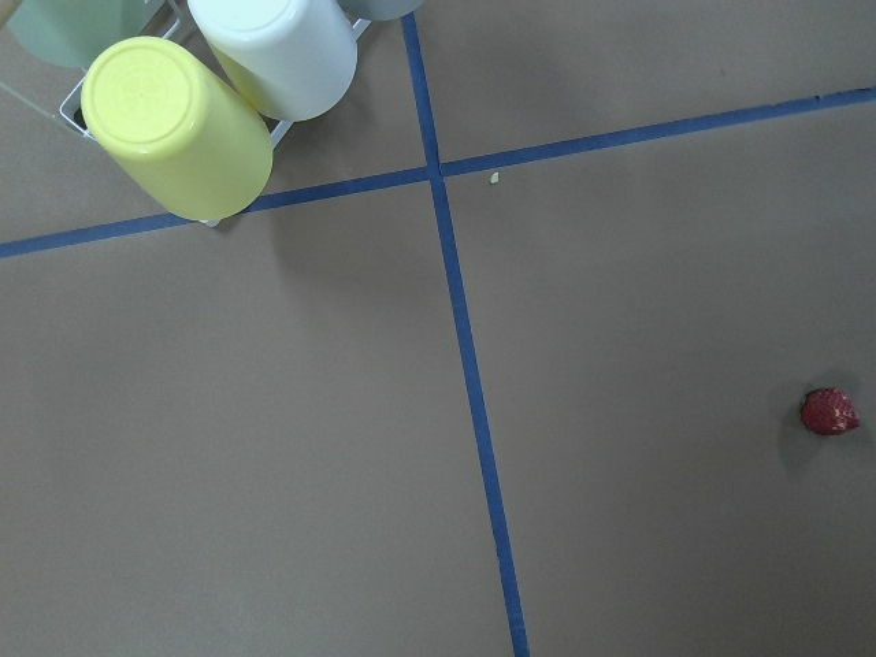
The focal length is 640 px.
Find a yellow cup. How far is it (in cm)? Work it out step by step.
Location: (174, 126)
Edges: (98, 57), (252, 199)
Size in the image = sqrt((252 - 98)^2 + (199 - 57)^2) = 209 px
Physical size ≈ 9.7 cm
Distance = focal length * physical size / size in the image = 640 * 9.7 / 209 = 29.7 cm
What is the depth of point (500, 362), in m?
0.424
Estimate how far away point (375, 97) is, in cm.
43.6
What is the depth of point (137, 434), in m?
0.425
